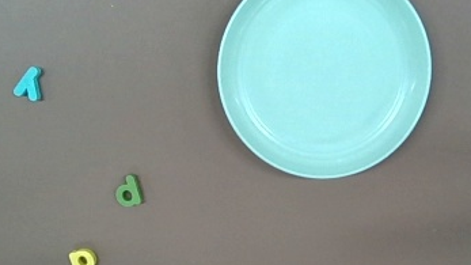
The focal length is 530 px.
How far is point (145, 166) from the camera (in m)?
0.544
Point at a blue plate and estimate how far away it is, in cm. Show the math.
Pixel: (326, 63)
Opposite edges: (217, 69), (430, 69)
Size in pixels = 430 − 217 = 213 px
Actual size ≈ 19.8 cm
Distance = focal length × actual size / size in pixels = 530 × 19.8 / 213 = 49.3 cm
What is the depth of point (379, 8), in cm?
48.4
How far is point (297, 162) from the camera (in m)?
0.526
